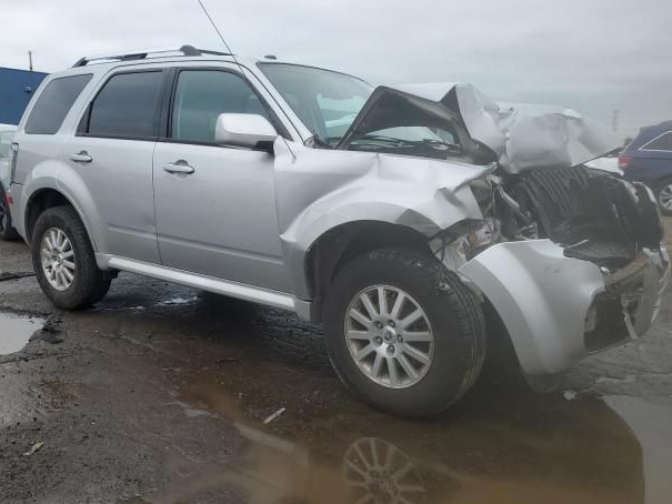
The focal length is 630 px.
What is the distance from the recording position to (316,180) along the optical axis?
3.30 m

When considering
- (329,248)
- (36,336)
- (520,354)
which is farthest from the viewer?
(36,336)

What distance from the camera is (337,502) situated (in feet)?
8.12

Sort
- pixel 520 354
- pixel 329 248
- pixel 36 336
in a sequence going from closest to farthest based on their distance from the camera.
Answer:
pixel 520 354, pixel 329 248, pixel 36 336

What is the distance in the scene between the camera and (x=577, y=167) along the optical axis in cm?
366

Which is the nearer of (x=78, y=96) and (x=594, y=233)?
(x=594, y=233)

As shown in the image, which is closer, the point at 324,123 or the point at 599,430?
the point at 599,430

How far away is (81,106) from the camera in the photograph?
15.7ft

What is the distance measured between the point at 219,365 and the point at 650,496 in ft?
8.00

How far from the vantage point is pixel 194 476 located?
8.66 ft

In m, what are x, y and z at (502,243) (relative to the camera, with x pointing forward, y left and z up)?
(2.82, -0.75, 0.04)

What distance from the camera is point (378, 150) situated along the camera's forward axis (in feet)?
10.8

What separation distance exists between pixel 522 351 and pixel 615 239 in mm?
1074

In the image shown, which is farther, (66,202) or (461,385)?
(66,202)

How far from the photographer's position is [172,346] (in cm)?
426

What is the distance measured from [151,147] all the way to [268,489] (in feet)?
8.15

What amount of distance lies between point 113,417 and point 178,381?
1.74ft

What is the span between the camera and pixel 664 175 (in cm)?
1137

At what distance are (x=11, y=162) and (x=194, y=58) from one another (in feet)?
7.18

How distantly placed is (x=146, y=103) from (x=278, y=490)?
2885 millimetres

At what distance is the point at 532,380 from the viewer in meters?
2.96

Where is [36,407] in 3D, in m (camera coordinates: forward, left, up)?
(3.29, 1.57, -0.82)

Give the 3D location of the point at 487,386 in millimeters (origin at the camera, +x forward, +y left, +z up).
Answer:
(3635, -870, -778)
